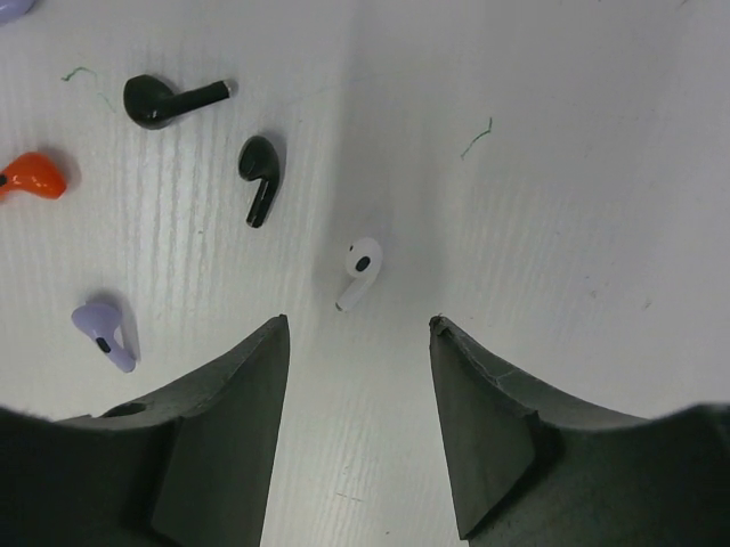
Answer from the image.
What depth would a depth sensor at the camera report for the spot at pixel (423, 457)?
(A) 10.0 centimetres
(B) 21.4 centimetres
B

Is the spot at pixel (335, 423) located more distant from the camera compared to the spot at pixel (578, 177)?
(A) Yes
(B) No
A

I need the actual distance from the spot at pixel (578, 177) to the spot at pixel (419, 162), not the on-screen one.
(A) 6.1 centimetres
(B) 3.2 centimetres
A

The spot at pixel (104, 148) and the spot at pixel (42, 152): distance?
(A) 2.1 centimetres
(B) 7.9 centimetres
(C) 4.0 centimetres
A

